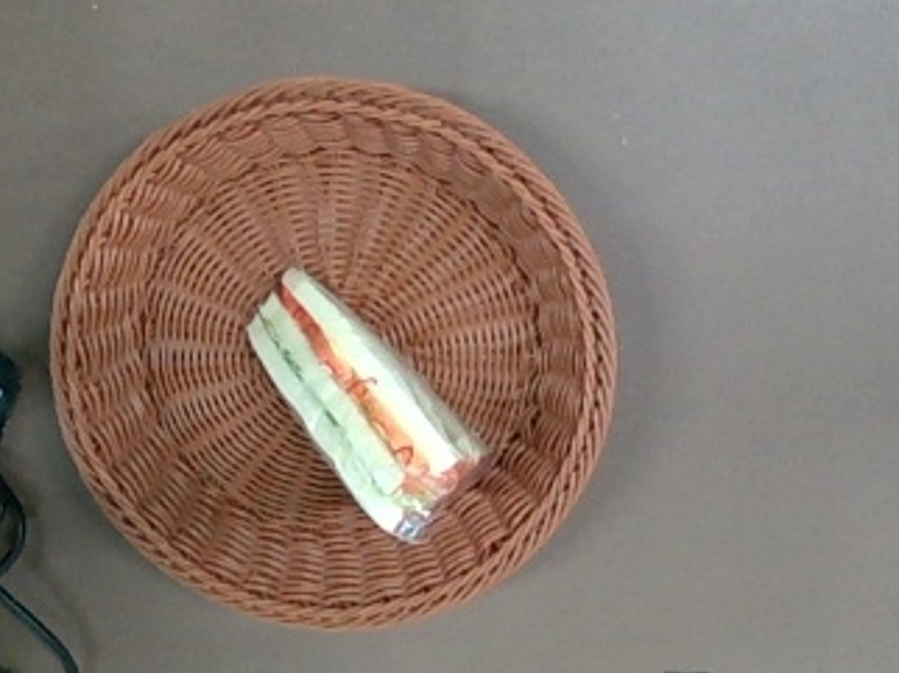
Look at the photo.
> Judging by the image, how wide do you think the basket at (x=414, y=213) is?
29.2 cm
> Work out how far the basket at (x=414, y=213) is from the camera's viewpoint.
58.2 cm
